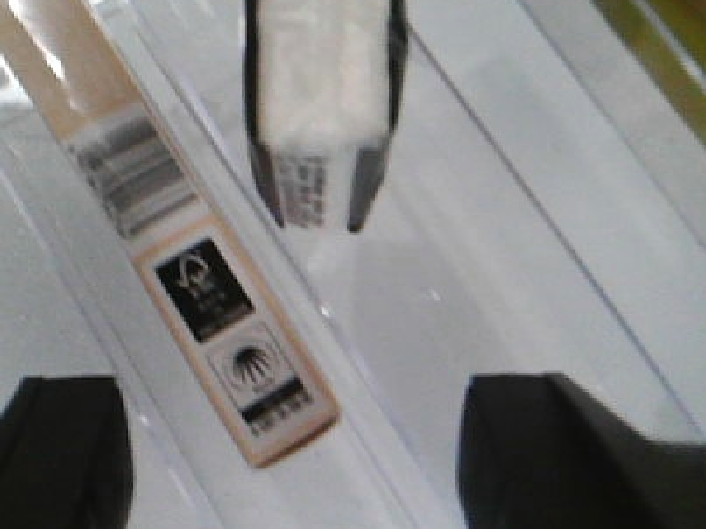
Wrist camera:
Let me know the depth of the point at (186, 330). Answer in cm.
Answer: 19.5 cm.
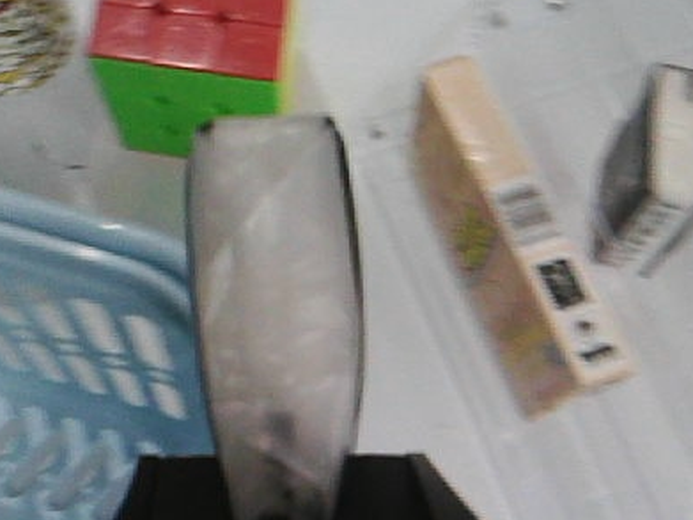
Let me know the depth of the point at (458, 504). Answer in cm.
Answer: 10.1 cm.
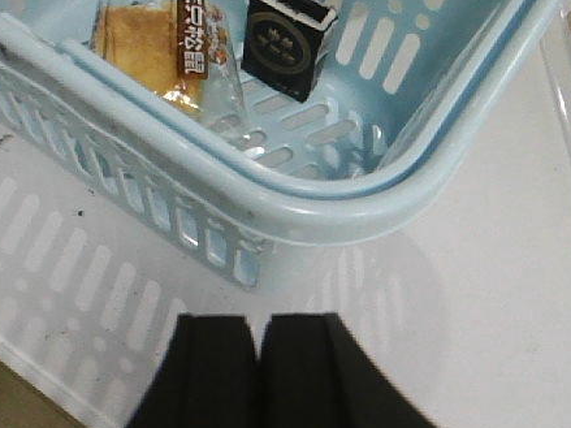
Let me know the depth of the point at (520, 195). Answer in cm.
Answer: 45.1 cm.
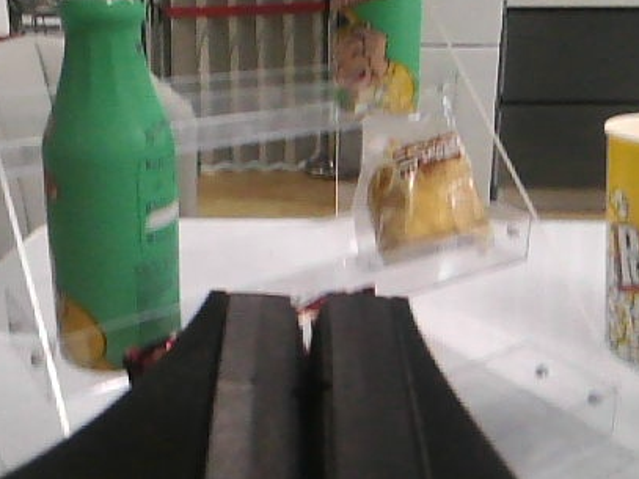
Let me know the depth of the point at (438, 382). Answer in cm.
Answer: 9.4 cm.
